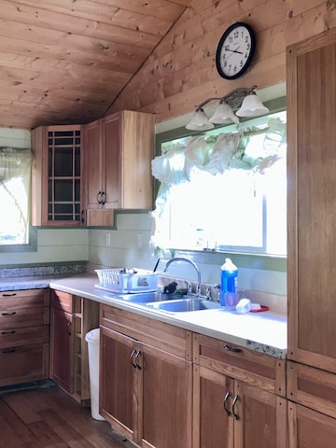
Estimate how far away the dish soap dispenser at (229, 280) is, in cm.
282.4
